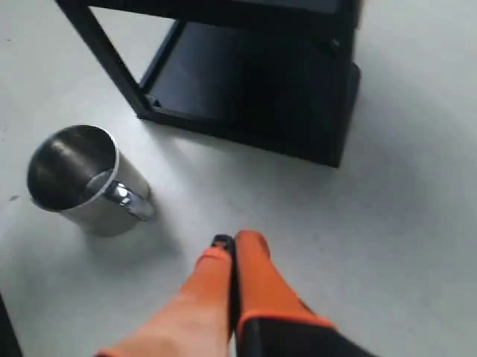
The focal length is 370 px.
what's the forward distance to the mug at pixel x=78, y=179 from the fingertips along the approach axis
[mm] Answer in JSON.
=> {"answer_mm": 249}
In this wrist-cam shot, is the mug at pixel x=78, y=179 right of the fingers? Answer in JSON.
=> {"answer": false}
